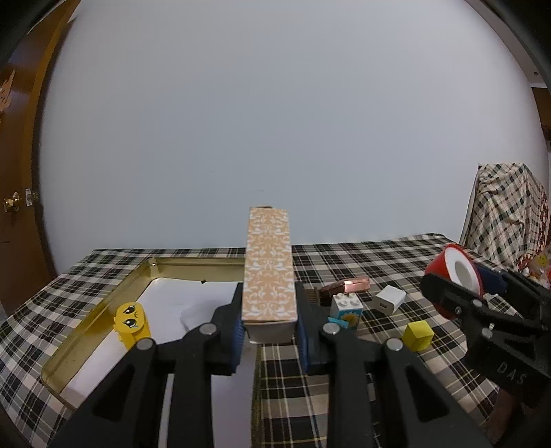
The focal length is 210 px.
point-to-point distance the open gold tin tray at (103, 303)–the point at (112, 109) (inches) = 20.0
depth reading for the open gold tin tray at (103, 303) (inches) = 7.3
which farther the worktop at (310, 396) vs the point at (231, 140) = point at (231, 140)
